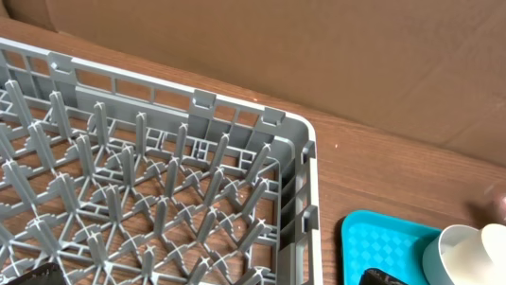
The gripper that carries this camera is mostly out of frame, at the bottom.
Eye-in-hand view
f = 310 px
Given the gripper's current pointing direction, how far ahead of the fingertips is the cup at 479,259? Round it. 21cm
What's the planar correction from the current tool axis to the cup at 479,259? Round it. 32cm right / 19cm down
